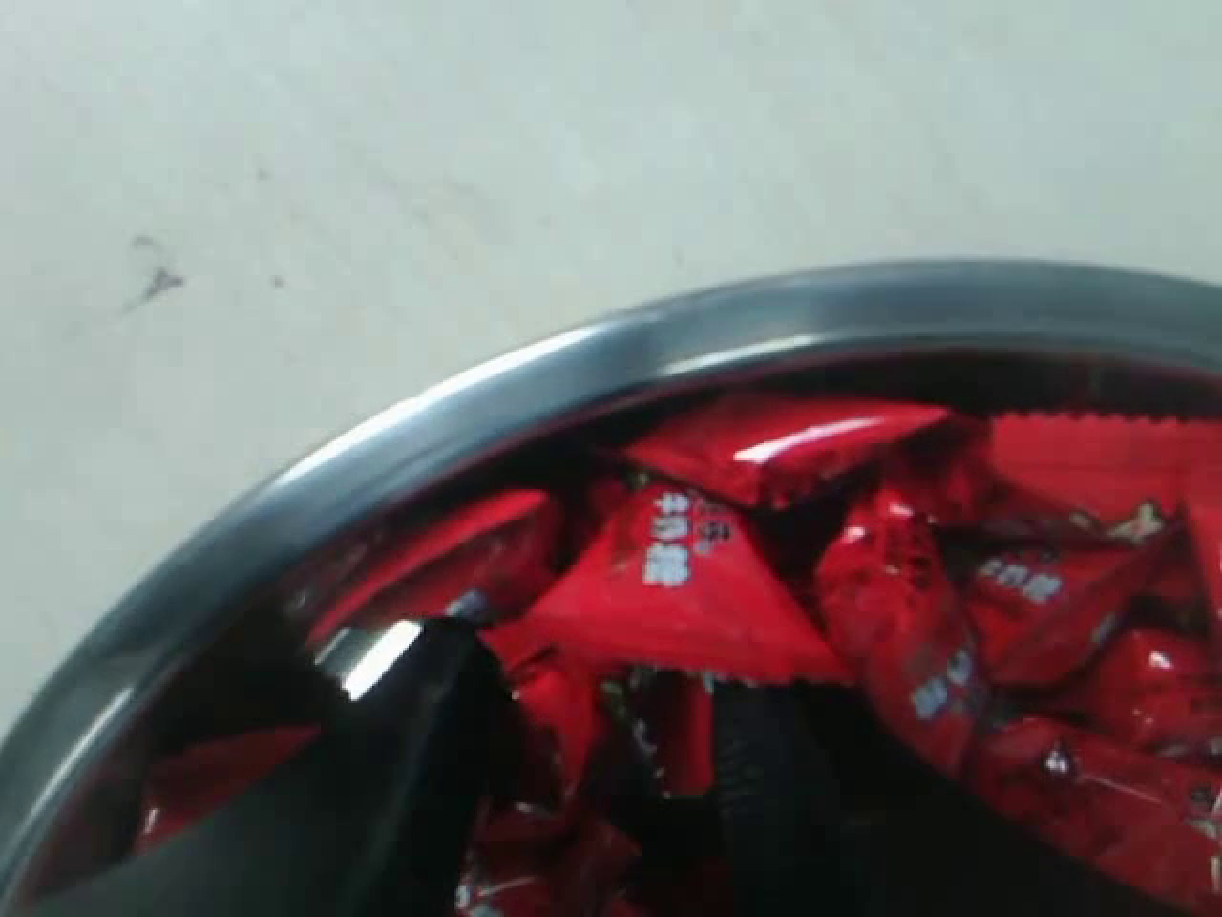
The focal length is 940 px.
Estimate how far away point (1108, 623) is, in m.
0.104
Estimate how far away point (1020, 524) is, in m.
0.098
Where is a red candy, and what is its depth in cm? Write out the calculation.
Location: (753, 447)
Edge pixels: (782, 506), (790, 395)
Apparent size = √((790 − 782)² + (506 − 395)²) = 111 px
Actual size ≈ 1.2 cm
Distance from the camera = focal length × actual size ÷ apparent size = 940 × 1.2 ÷ 111 = 10.2 cm
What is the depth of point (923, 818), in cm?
7.2
